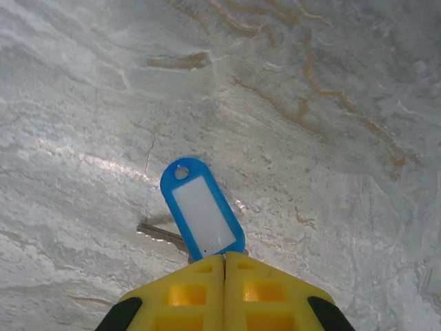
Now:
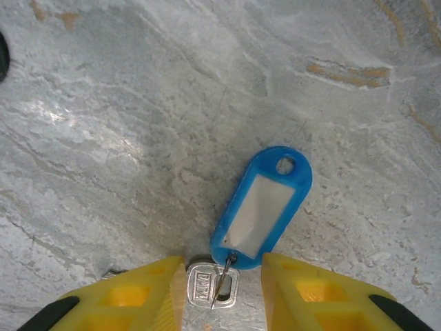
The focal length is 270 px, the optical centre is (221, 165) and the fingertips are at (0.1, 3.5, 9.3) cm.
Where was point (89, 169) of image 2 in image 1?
[19, 166]
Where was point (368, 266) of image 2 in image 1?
[256, 212]
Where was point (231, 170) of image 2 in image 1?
[120, 149]
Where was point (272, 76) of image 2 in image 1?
[126, 74]
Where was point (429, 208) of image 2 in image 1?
[284, 154]
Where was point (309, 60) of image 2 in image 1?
[147, 57]
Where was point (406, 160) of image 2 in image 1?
[248, 118]
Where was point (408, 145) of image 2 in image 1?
[245, 105]
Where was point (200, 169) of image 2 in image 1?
[98, 152]
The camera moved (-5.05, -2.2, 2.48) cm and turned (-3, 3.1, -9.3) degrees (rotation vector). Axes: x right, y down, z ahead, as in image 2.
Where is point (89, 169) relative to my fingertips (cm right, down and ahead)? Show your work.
Match in image 1: (19, 166)
Lens distortion: small
Corrected for the turn = (19, 166) rotated by (3, -3.1, 9.3) degrees = (-2, 116)
Parallax in x = -2 - 89 = -91 px
Pixels from centre = -2 - 221 = -223 px
Depth = (focal length × move right - pixels from centre × move ahead) / parallax = (270 × (-5.05) - (-223) × 2.48) / (-91) = (-1363.5 - (-553.04)) / (-91) = -810.46 / (-91) = 8.9 cm
Right of the camera = (x - centre x) × depth / focal length = (89 - 221) × 8.9 / 270 = -4.4 cm
Down from the camera = (y - centre y) × depth / focal length = (169 - 165) × 8.9 / 270 = 0.1 cm
From the fingertips = (right, down, depth) - fingertips = (-4.4, 0.1, 8.9) - (0.1, 3.5, 9.3) = (-4.5, -3.4, -0.4) cm
Between the fingers? no
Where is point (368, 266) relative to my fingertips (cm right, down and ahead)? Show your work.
Match in image 1: (256, 212)
Lens distortion: small
Corrected for the turn = (256, 212) rotated by (3, -3.1, 9.3) degrees = (234, 201)
Parallax in x = 234 - 368 = -134 px
Pixels from centre = 234 - 221 = 13 px
Depth = (focal length × move right - pixels from centre × move ahead) / parallax = (270 × (-5.05) - 13 × 2.48) / (-134) = (-1363.5 - 32.24) / (-134) = -1395.74 / (-134) = 10.4 cm
Right of the camera = (x - centre x) × depth / focal length = (368 - 221) × 10.4 / 270 = 5.7 cm
Down from the camera = (y - centre y) × depth / focal length = (266 - 165) × 10.4 / 270 = 3.9 cm
From the fingertips = (right, down, depth) - fingertips = (5.7, 3.9, 10.4) - (0.1, 3.5, 9.3) = (5.6, 0.4, 1.1) cm
Between the fingers? no
